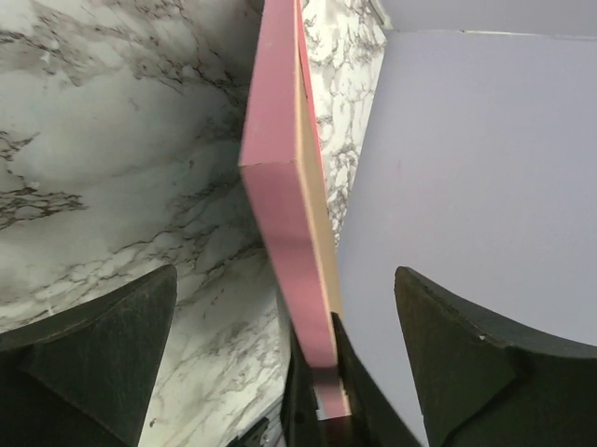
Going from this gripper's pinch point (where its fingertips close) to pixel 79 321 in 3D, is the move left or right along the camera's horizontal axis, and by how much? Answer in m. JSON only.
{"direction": "left", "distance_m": 0.047}

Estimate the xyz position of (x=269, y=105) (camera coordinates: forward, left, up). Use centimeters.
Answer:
(16.0, 1.4, 5.4)

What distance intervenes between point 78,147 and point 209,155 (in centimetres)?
12.8

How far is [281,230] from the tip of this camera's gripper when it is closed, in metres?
0.02

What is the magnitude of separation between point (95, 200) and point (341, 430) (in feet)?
0.79

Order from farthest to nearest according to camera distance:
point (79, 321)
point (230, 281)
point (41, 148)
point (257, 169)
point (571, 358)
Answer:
1. point (230, 281)
2. point (41, 148)
3. point (257, 169)
4. point (79, 321)
5. point (571, 358)

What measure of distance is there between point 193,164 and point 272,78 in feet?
0.60

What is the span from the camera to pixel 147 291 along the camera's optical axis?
0.393ft

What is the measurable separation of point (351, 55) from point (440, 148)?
0.26 m

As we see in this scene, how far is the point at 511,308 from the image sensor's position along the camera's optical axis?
0.66 metres

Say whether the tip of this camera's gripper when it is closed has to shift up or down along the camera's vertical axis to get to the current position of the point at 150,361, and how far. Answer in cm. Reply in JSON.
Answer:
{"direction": "down", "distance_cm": 2.7}

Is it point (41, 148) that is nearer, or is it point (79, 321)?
point (79, 321)

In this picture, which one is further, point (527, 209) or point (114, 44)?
point (527, 209)

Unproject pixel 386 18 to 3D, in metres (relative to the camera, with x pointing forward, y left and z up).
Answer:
(0.669, -0.157, 0.388)

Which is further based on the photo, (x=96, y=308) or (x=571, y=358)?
(x=96, y=308)

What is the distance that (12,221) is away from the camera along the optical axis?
218 mm

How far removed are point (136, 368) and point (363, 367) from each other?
0.17 meters

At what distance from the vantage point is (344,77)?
574mm

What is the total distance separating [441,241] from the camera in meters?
0.71

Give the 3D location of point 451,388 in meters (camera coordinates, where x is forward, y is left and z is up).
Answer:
(0.094, -0.039, -0.042)

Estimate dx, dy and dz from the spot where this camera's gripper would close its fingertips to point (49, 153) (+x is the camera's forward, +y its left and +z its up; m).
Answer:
(0.077, 0.151, 0.066)

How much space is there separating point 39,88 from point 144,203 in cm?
11.0

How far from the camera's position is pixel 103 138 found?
0.833 feet

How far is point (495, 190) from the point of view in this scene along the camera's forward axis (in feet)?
2.18

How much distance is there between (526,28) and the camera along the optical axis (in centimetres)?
61.3

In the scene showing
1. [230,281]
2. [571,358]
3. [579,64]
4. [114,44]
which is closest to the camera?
[571,358]

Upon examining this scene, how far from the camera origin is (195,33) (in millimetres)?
298
